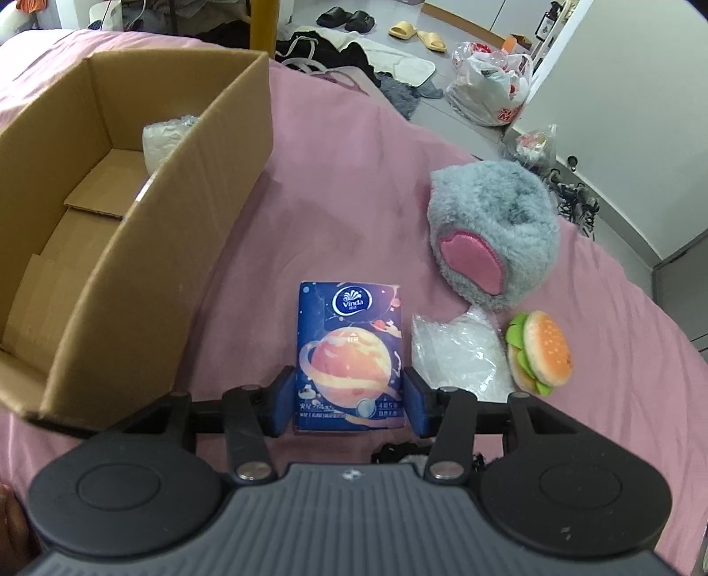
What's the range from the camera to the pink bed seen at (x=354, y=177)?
222mm.
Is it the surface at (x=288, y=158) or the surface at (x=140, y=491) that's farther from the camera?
The surface at (x=288, y=158).
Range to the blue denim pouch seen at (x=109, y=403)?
There isn't a blue denim pouch in this view.
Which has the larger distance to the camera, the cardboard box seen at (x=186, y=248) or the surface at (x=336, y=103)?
The surface at (x=336, y=103).
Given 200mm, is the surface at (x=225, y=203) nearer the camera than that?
Yes.
